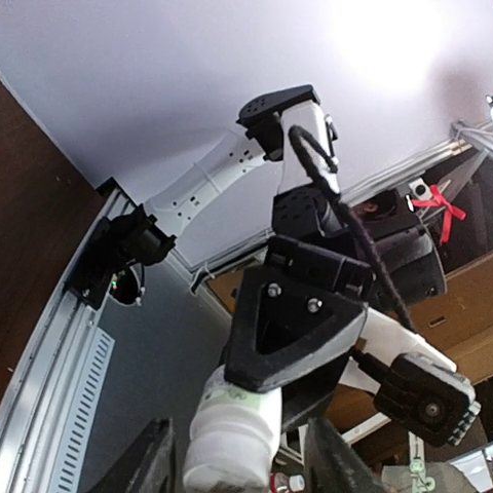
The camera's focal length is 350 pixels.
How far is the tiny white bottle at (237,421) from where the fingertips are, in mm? about 7 mm
